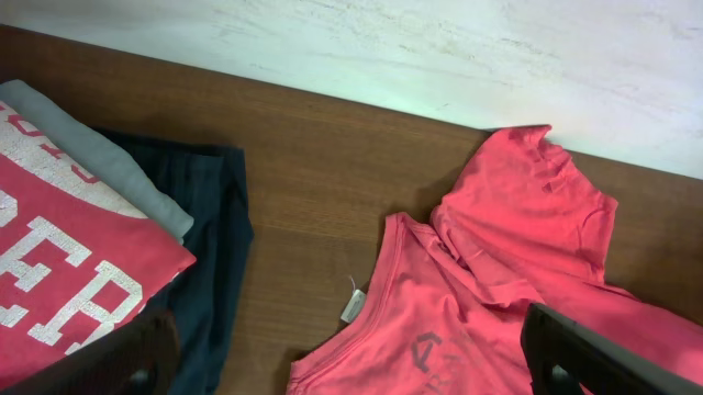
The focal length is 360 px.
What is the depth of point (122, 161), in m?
0.254
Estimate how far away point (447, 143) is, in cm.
40.2
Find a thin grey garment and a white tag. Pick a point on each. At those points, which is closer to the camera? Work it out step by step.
Thin grey garment: pixel (91, 149), depth ≈ 24.5 cm
White tag: pixel (353, 308), depth ≈ 34.4 cm
Compare the depths: 24.5 < 34.4
Answer: thin grey garment
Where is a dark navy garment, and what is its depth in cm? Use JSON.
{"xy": [196, 173], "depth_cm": 28.6}
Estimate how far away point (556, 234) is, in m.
0.406
